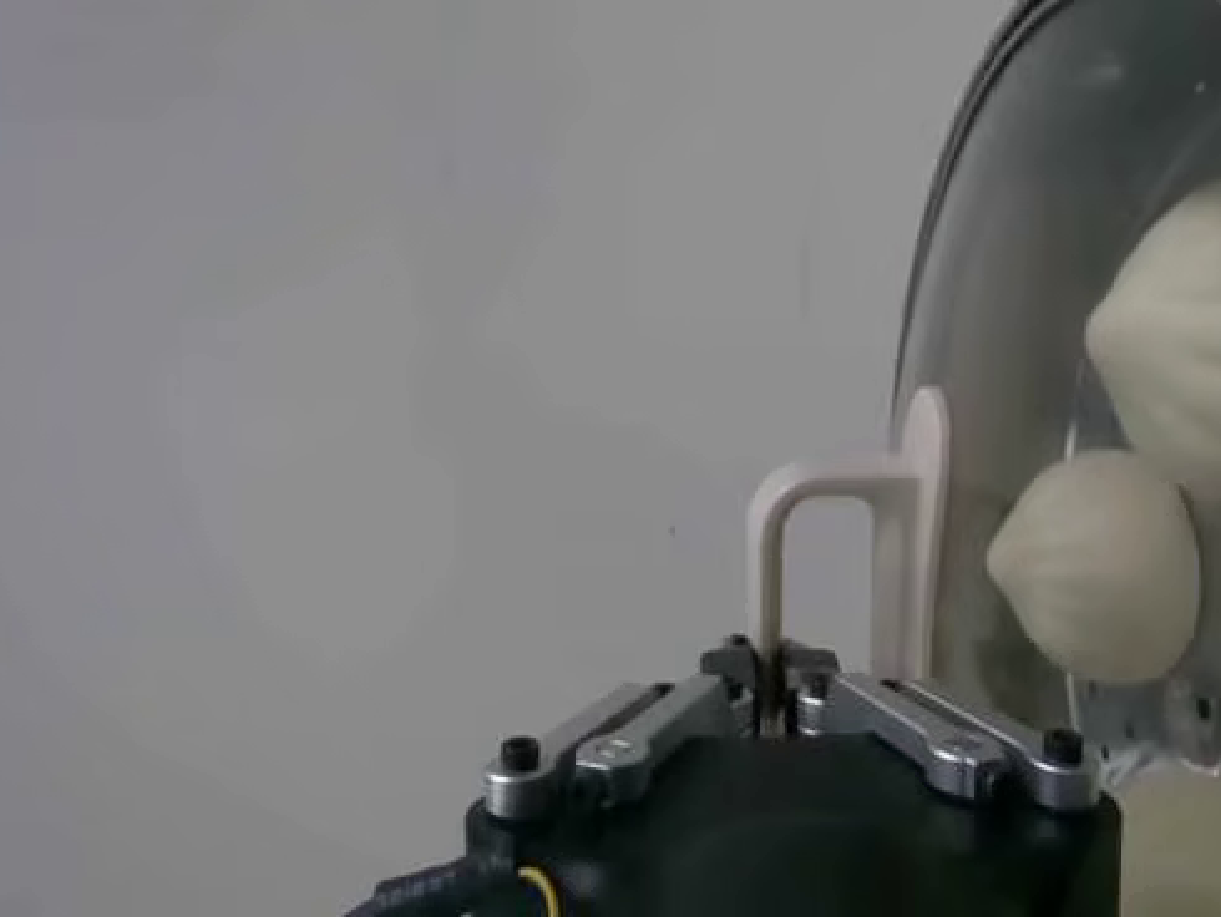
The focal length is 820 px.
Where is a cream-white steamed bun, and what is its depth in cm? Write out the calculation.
Pixel: (1095, 546)
Edges: (1092, 452), (1092, 679)
Size in pixels = 679 − 452 = 227 px
Actual size ≈ 7.3 cm
Depth = focal length × actual size ÷ size in pixels = 820 × 7.3 ÷ 227 = 26.4 cm
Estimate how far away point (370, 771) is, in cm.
58.5
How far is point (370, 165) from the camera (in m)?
0.482
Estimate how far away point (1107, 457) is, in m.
0.258
